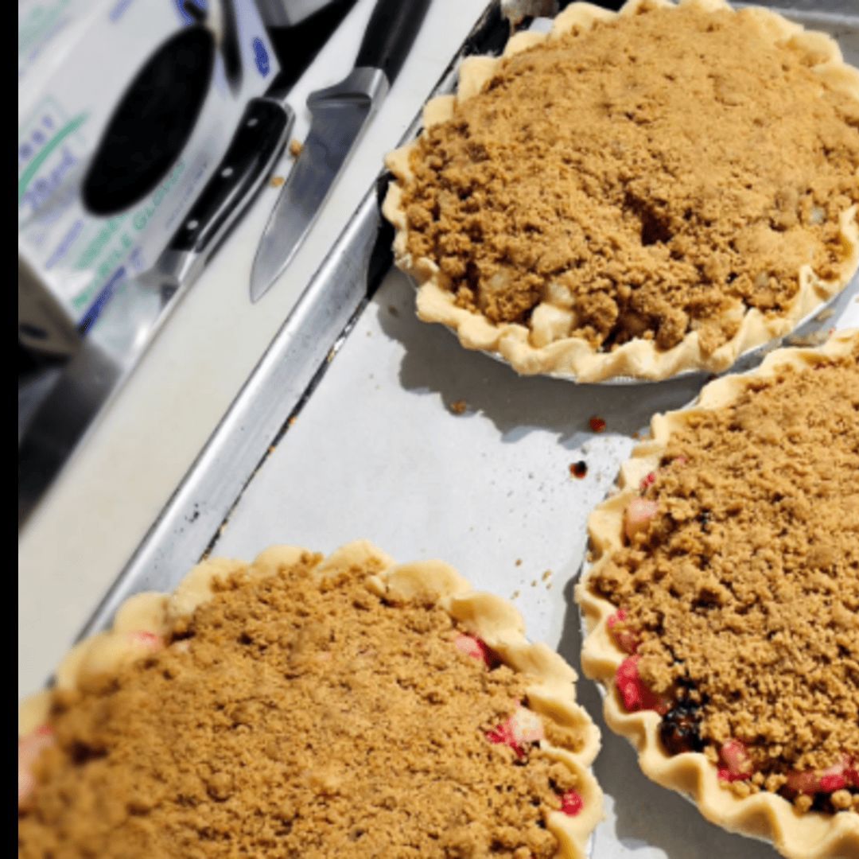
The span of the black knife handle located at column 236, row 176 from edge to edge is 30 millimeters.
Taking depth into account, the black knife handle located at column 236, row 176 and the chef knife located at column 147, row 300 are 159 millimeters apart.
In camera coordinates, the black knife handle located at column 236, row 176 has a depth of 873 millimeters.
